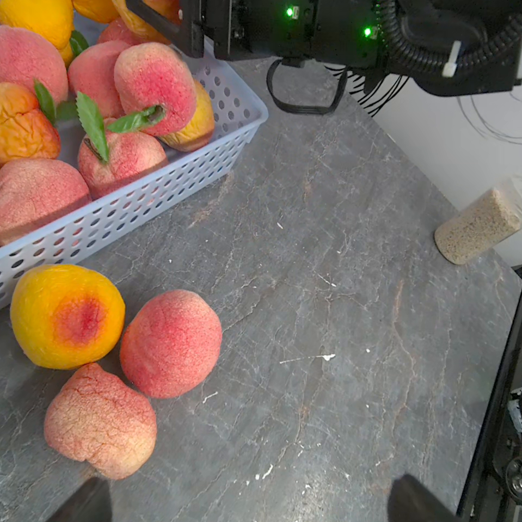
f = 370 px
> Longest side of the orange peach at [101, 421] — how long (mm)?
66 millimeters
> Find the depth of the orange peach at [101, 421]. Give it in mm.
214 millimeters
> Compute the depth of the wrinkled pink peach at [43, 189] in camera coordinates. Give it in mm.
250 millimeters
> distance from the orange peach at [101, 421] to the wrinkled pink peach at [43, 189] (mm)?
151 millimeters
